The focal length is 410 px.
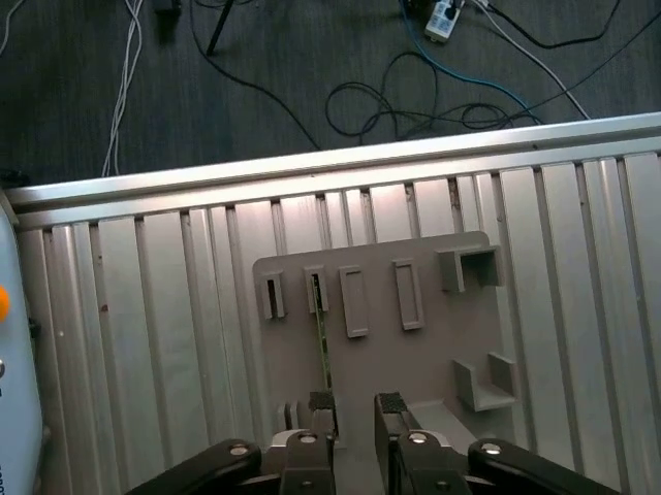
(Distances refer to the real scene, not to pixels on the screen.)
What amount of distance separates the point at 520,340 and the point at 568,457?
11.3 cm

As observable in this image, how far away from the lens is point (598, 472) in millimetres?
362

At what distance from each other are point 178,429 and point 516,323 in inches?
12.27

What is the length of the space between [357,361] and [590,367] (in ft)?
0.694

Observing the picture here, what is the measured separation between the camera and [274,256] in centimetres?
35.2

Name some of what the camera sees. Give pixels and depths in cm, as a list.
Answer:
- grey fixture [413,361]: 35.2 cm

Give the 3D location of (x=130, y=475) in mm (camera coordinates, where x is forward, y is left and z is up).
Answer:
(347, 170, -191)

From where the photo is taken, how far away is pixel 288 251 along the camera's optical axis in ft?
1.177

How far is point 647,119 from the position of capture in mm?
373

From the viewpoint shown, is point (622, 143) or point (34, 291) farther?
point (622, 143)

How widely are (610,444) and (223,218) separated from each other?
40.1 centimetres

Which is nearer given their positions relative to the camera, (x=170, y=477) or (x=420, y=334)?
(x=170, y=477)

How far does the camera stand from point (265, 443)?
1.156ft

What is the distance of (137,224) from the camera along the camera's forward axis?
361 mm

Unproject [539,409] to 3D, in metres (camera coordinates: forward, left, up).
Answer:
(0.362, -0.188, -0.140)

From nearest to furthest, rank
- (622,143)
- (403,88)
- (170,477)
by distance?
1. (170,477)
2. (622,143)
3. (403,88)

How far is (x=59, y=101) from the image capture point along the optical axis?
1199mm

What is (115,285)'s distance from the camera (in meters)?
0.354
